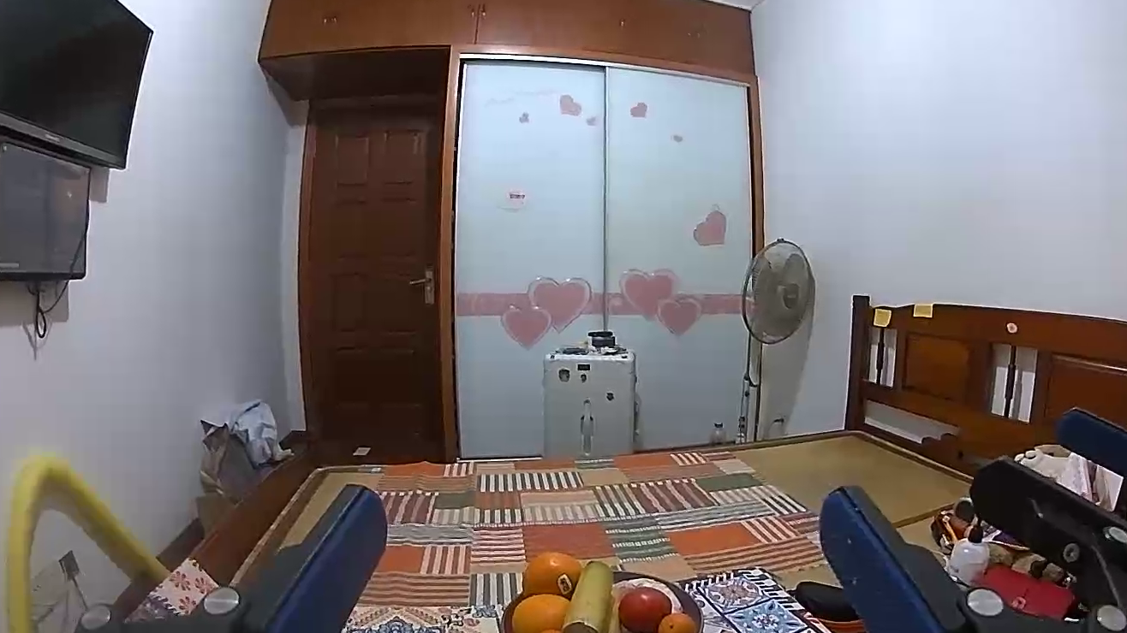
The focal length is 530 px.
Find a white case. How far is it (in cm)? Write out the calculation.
Location: (587, 392)
Endpoints: (545, 404), (635, 404)
Apparent size = 635 - 545 = 90 px
Real size ≈ 35.9 cm
Distance = focal length * real size / apparent size = 530 * 35.9 / 90 = 211.4 cm
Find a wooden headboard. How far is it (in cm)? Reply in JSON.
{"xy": [948, 364], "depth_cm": 141.0}
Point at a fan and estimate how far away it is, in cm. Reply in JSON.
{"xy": [777, 295], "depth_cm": 206.8}
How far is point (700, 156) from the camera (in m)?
2.504
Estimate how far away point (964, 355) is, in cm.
134.2
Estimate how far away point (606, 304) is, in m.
2.466
